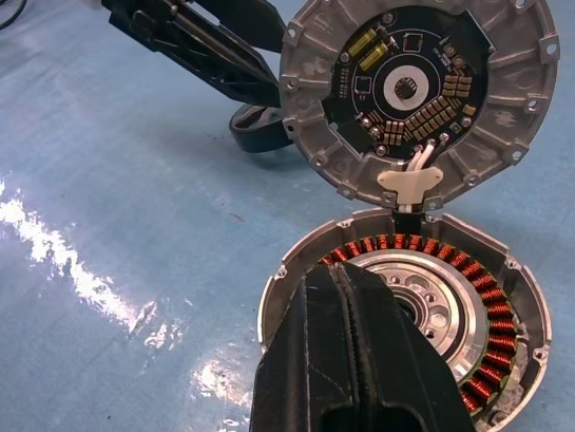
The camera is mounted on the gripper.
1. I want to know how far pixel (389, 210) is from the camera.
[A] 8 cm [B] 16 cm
B
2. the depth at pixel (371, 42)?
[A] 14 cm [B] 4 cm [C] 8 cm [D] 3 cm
A
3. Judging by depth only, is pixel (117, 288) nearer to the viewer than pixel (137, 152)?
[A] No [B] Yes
B
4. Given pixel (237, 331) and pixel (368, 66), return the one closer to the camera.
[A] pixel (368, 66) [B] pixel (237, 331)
A
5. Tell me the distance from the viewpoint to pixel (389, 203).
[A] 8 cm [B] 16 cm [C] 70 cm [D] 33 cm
B
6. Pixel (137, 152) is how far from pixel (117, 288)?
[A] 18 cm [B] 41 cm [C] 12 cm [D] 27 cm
C
